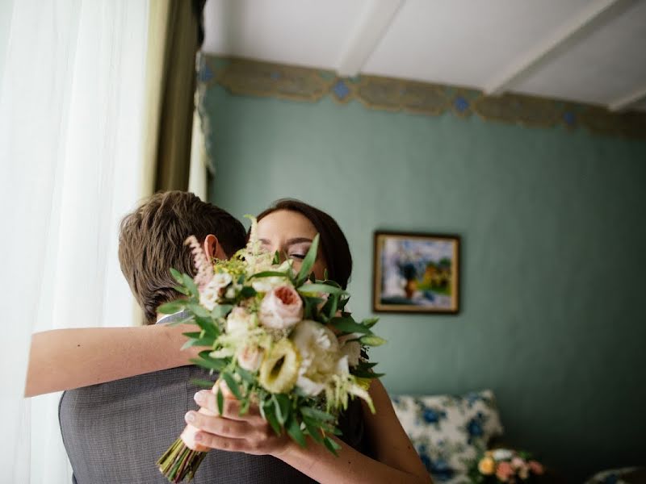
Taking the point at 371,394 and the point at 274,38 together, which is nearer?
the point at 371,394

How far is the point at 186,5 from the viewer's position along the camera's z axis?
6.93 feet

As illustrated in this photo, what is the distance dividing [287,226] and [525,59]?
284 cm

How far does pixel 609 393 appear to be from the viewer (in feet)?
13.9

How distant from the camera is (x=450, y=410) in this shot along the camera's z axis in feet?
11.6

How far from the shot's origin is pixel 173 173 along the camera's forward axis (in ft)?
6.10

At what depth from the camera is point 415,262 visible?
393 cm

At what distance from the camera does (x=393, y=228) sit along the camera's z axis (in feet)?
12.9

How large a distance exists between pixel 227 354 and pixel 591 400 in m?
4.48

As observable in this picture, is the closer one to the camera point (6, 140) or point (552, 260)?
point (6, 140)

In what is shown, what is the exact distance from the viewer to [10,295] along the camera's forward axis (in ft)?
2.51

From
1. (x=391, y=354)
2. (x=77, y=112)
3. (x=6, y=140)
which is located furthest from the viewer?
(x=391, y=354)

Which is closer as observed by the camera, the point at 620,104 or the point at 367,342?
the point at 367,342

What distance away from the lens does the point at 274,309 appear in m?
0.74

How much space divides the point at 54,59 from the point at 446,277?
3526 millimetres

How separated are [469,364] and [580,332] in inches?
45.8

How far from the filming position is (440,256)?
3.98 metres

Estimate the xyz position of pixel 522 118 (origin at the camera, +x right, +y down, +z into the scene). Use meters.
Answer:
(1.83, -1.14, 4.27)

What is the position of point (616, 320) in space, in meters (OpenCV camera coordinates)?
(2.76, 0.74, 4.33)

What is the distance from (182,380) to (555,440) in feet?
13.6

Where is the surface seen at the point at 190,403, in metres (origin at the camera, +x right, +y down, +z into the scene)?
(-0.26, 0.32, 0.93)

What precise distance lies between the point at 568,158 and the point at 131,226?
4313 millimetres

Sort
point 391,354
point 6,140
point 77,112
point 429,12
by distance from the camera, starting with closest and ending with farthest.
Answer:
point 6,140 → point 77,112 → point 429,12 → point 391,354
